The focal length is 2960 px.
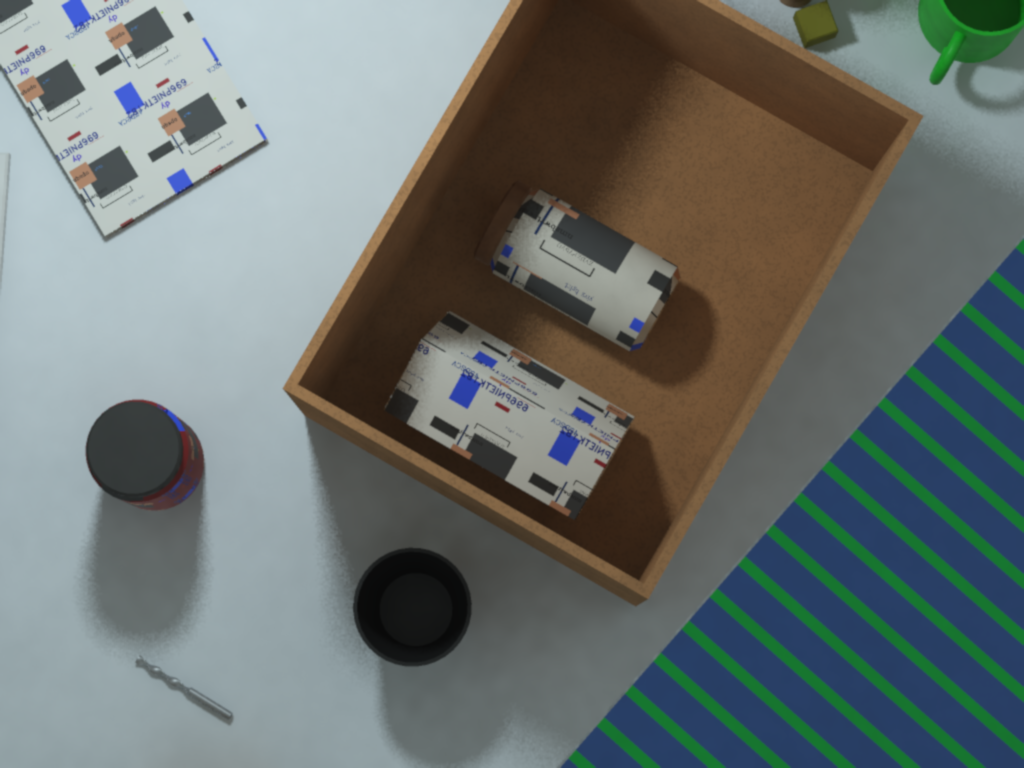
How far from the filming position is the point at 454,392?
2221 millimetres

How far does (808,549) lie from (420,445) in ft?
2.736

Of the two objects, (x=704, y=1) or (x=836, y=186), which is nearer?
(x=704, y=1)

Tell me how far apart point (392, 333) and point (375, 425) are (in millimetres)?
74

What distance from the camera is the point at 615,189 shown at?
2341 millimetres

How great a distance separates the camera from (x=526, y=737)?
2301 millimetres

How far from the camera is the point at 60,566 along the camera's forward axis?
231.5cm

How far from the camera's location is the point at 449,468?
2.319 m

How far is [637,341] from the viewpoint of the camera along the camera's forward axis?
7.455ft

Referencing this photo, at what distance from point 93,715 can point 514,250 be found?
1.603 ft

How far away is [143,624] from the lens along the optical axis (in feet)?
7.580

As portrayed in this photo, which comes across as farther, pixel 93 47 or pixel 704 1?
pixel 93 47

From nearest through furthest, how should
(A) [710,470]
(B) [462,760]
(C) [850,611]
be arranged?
(A) [710,470] → (B) [462,760] → (C) [850,611]

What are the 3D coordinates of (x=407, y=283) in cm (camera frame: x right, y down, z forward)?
(-8.2, -7.9, 233.4)

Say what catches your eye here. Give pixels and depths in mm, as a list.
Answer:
- mug [968, 30]: 2254 mm

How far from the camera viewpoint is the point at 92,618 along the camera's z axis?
7.582ft

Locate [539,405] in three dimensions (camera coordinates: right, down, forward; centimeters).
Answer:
(2.1, 1.6, 221.3)

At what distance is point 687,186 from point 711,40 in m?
0.155
